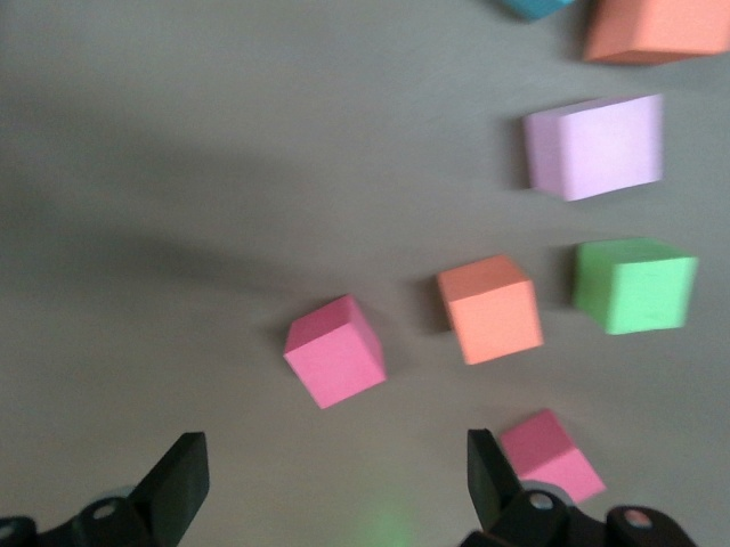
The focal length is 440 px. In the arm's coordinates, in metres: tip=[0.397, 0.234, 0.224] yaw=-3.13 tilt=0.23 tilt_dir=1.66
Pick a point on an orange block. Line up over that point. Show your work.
Orange block: at (487, 295)
Going straight down, the gripper lands at: (347, 256)
Gap right in the picture ≈ 0.105 m
Gap up in the picture ≈ -0.013 m
Picture right, in the arm's axes = (cos(yaw), sin(yaw)) = (cos(-3.13), sin(-3.13)) = (-1.000, -0.012)
Picture up, in the arm's axes = (-sin(yaw), cos(yaw)) = (0.012, -1.000)
Move = gap right × picture right + gap up × picture up = 0.105 × (-1.000, -0.012) + (-0.013) × (0.012, -1.000) = (-0.105, 0.012) m
New position = tip + move = (0.397, 0.234) + (-0.105, 0.012) = (0.292, 0.246) m
Distance to move = √((-0.105)² + 0.012²) = 0.106 m
Lined up before the move (within 0.02 m)? 0.106 ≥ 0.02, so no
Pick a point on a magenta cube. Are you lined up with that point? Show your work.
Magenta cube: at (333, 350)
Going straight down, the gripper lands at: (347, 256)
Gap right in the picture ≈ -0.011 m
Gap up in the picture ≈ -0.056 m
Picture right, in the arm's axes = (cos(yaw), sin(yaw)) = (cos(-3.13), sin(-3.13)) = (-1.000, -0.012)
Picture up, in the arm's axes = (-sin(yaw), cos(yaw)) = (0.012, -1.000)
Move = gap right × picture right + gap up × picture up = -0.011 × (-1.000, -0.012) + (-0.056) × (0.012, -1.000) = (0.010, 0.056) m
New position = tip + move = (0.397, 0.234) + (0.010, 0.056) = (0.407, 0.290) m
Distance to move = √(0.010² + 0.056²) = 0.057 m
Lined up (within 0.02 m)? 0.057 ≥ 0.02, so no
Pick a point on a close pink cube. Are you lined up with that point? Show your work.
Close pink cube: at (541, 452)
Going straight down, the gripper lands at: (347, 256)
Gap right in the picture ≈ 0.173 m
Gap up in the picture ≈ -0.176 m
Picture right, in the arm's axes = (cos(yaw), sin(yaw)) = (cos(-3.13), sin(-3.13)) = (-1.000, -0.012)
Picture up, in the arm's axes = (-sin(yaw), cos(yaw)) = (0.012, -1.000)
Move = gap right × picture right + gap up × picture up = 0.173 × (-1.000, -0.012) + (-0.176) × (0.012, -1.000) = (-0.175, 0.174) m
New position = tip + move = (0.397, 0.234) + (-0.175, 0.174) = (0.222, 0.408) m
Distance to move = √((-0.175)² + 0.174²) = 0.247 m
Lined up (within 0.02 m)? 0.247 ≥ 0.02, so no
